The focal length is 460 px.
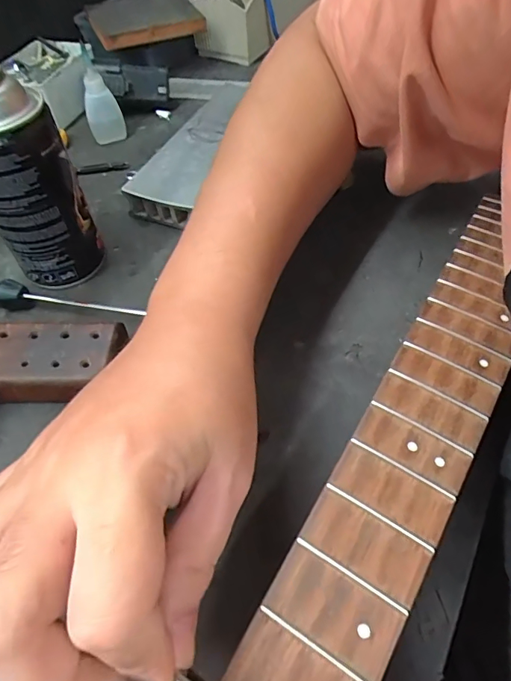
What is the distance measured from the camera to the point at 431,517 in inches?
8.07

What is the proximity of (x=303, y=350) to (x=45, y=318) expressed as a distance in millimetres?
191

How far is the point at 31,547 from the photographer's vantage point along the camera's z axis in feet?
0.452

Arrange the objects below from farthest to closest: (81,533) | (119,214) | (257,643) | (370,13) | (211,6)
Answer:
(211,6), (119,214), (370,13), (257,643), (81,533)

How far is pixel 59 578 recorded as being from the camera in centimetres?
13.9

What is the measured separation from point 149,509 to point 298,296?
0.212 m

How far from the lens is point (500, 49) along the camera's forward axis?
22.2 centimetres

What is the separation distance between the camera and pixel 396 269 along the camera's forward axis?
346 millimetres

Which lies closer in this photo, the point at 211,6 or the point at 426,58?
the point at 426,58

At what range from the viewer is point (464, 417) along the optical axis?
236 millimetres

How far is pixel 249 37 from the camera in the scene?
53.5 centimetres

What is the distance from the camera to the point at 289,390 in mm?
285

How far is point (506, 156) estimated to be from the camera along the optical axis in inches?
9.10

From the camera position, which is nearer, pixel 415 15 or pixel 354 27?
pixel 415 15

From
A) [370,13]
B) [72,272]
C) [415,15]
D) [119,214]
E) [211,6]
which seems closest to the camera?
[415,15]

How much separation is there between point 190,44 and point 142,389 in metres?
0.549

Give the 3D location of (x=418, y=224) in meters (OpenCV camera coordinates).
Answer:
(0.134, -0.095, 0.374)

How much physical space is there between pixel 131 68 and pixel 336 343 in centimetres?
38.0

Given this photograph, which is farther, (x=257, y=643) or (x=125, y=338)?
(x=125, y=338)

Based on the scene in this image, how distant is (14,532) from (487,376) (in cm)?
23.5

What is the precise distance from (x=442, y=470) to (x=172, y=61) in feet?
1.908

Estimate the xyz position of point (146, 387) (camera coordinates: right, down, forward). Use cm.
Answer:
(-4.1, 1.8, 17.2)

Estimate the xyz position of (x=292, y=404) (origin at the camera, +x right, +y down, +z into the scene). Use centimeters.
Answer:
(2.3, 3.9, 28.0)
